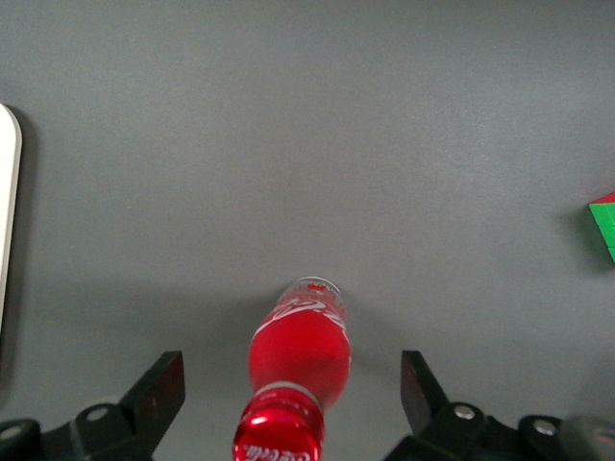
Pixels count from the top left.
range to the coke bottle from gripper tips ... 1.2 centimeters
